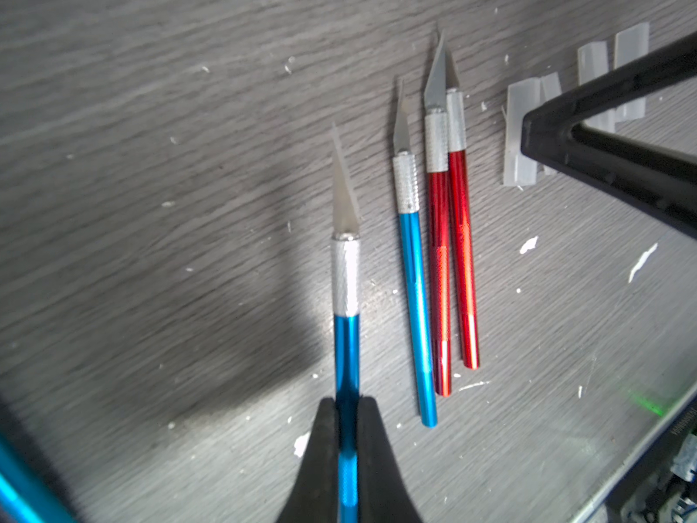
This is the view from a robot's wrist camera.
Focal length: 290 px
How far does the point at (242, 466) lie from the point of view of this shot? Report lengths in centimeters.
11.0 centimetres

Could you estimate how far the point at (264, 484) is from the camera? Report lengths in centimeters.
11.6 centimetres

The point at (257, 231) is how far from the point at (350, 164)? Report lengths in centimeters.
3.9 centimetres

Please report the distance between the lens and the point at (504, 117). Report lengths in centimeters.
12.7 centimetres

Estimate depth: the point at (257, 231). Report lengths in centimeters.
9.5 centimetres

The point at (600, 27) is how far from the camera? Report lengths in centimeters.
13.9 centimetres

